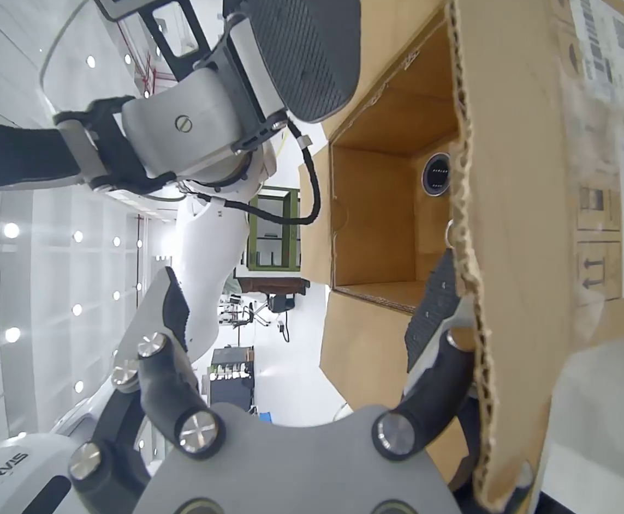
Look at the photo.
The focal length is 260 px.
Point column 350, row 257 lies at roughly 16.6 inches from the camera.
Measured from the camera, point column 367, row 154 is 16.3 inches away.
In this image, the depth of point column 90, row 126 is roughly 4.3 inches.
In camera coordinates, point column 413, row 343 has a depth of 3.6 inches.
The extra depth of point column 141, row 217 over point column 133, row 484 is 266.5 inches.
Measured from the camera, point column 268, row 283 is 101.8 inches away.
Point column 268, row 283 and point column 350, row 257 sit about 88.0 inches from each other.
